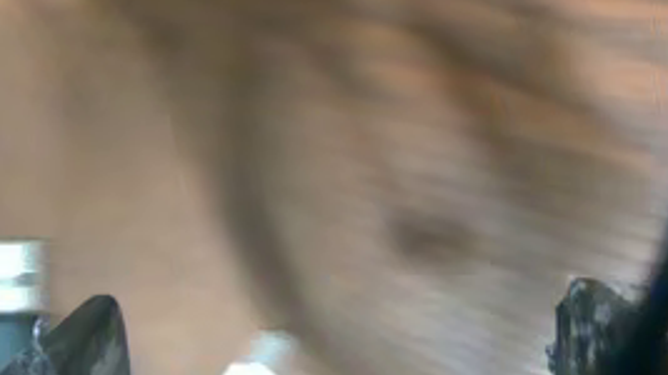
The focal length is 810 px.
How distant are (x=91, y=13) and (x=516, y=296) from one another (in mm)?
199

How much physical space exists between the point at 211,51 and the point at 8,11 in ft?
0.45

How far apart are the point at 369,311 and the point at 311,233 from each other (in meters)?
0.03

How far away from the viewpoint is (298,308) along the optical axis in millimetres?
248

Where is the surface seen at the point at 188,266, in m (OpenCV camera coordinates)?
(-0.049, 0.026, 0.279)

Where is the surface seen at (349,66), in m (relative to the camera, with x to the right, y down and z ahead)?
(0.004, -0.035, 0.231)

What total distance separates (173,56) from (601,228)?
159 mm

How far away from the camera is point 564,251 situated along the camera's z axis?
0.632 ft

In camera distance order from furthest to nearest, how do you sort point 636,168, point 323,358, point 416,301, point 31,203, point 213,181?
1. point 31,203
2. point 213,181
3. point 323,358
4. point 416,301
5. point 636,168

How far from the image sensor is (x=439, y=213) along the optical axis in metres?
0.21

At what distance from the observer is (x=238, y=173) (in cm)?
26.1

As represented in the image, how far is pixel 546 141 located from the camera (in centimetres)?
19.4

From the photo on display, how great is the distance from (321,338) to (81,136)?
0.449ft

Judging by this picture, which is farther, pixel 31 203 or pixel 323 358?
pixel 31 203

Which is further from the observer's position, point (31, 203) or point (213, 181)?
point (31, 203)

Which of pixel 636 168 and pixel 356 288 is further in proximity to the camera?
pixel 356 288

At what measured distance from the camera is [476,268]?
0.21 metres

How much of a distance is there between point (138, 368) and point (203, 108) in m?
0.10

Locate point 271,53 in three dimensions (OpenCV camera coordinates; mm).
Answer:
(-20, -42, 249)

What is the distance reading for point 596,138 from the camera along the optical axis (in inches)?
7.32

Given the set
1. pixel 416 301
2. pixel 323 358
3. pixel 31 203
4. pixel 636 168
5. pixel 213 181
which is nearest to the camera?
pixel 636 168

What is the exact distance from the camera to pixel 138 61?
0.29m

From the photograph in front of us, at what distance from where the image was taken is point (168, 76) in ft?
0.92
